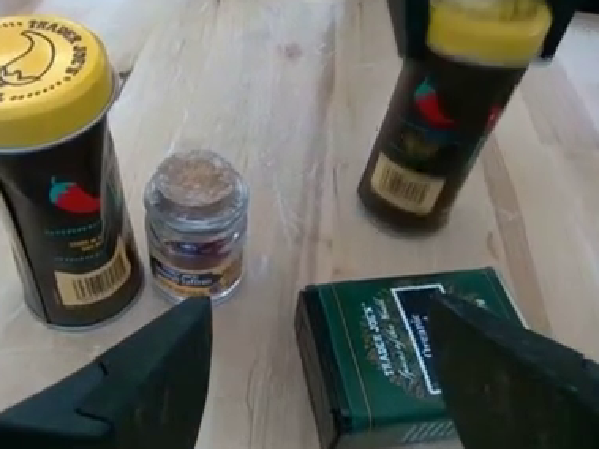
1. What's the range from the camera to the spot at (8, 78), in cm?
13.3 centimetres
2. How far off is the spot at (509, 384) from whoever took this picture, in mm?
77 millimetres
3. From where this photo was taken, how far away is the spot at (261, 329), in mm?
214 millimetres
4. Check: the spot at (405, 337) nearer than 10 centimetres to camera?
no
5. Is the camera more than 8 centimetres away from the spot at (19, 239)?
yes
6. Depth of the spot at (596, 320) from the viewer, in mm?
241 millimetres
